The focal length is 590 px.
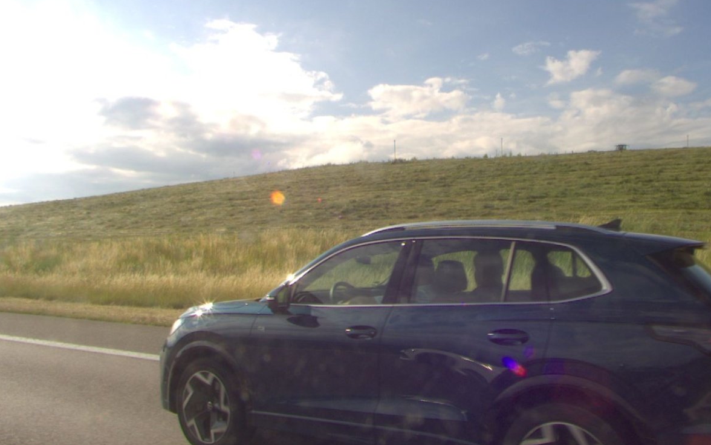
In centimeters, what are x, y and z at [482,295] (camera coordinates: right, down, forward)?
(79, 44, 363)

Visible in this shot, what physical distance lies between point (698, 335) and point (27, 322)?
14.4 metres

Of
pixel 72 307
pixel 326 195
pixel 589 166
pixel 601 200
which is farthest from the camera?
pixel 326 195

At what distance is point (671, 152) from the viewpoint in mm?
62226

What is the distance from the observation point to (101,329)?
12500 mm

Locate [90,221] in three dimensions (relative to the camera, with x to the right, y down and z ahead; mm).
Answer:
(-27816, -55, 64240)

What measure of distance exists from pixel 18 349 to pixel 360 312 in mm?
8135

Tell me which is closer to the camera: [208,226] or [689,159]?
[208,226]

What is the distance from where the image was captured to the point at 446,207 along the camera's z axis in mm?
43717

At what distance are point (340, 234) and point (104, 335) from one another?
22705 millimetres

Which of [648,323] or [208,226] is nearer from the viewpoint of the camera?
[648,323]

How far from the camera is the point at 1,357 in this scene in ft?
28.9

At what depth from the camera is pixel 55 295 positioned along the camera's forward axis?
21537mm

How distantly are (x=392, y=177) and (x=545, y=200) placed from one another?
111ft

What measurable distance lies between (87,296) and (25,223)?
5897cm

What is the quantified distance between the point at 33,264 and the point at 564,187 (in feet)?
119

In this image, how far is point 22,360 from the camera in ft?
28.4

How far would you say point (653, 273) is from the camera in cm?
287

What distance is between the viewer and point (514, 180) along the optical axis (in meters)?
54.3

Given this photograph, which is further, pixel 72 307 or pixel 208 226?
pixel 208 226

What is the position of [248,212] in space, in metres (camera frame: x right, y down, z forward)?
(-9.80, -0.80, 55.25)

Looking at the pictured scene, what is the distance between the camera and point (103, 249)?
131 ft

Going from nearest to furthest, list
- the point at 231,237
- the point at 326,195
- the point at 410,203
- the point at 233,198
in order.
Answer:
1. the point at 231,237
2. the point at 410,203
3. the point at 326,195
4. the point at 233,198
